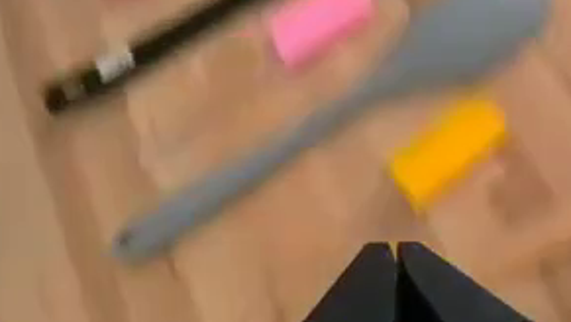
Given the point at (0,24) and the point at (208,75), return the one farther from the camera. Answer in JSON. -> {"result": "point at (0,24)"}
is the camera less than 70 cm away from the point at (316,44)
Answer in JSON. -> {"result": true}
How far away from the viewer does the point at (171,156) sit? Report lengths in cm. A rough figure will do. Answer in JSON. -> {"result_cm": 38}
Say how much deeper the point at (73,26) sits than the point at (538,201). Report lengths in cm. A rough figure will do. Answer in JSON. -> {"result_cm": 16}
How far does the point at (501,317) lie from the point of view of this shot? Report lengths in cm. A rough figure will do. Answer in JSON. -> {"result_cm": 7}
